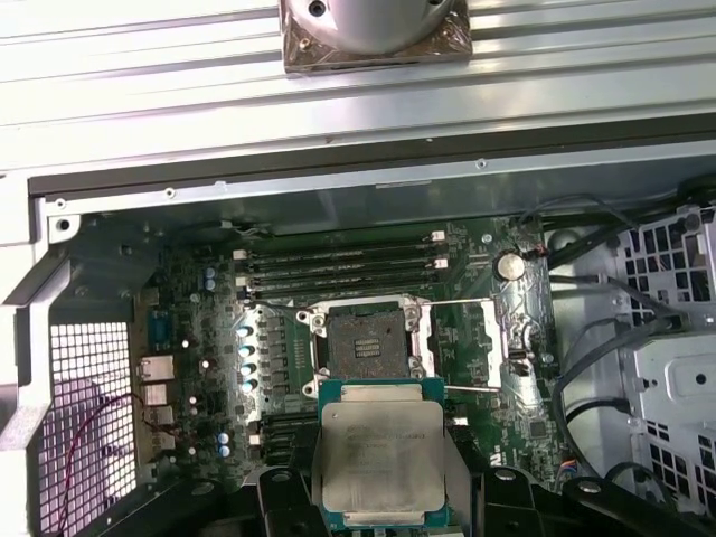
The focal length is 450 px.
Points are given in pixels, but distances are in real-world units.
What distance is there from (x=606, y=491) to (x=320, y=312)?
0.246 metres

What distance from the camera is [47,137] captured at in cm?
37.1

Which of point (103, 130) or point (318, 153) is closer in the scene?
point (318, 153)

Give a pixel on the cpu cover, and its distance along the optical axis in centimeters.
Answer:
[464,346], 33.5 centimeters

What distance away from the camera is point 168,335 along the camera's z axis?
33.6 centimetres

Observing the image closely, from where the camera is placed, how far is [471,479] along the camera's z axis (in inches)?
4.50

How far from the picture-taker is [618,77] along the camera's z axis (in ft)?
1.181

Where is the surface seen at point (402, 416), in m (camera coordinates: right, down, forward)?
(0.017, 0.051, 0.157)

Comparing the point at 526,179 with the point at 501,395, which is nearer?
the point at 526,179

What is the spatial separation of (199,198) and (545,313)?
0.262 meters

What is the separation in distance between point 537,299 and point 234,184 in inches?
9.64

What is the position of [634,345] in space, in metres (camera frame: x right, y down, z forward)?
(0.165, 0.042, 0.259)

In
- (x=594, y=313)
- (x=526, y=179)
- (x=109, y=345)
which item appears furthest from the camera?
(x=594, y=313)

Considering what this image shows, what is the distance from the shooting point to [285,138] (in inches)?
14.71

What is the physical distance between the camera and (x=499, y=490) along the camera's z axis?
0.106 metres

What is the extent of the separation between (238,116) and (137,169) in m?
0.200

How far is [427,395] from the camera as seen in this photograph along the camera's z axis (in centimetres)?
17.0

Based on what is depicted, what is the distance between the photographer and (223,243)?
34.4 centimetres
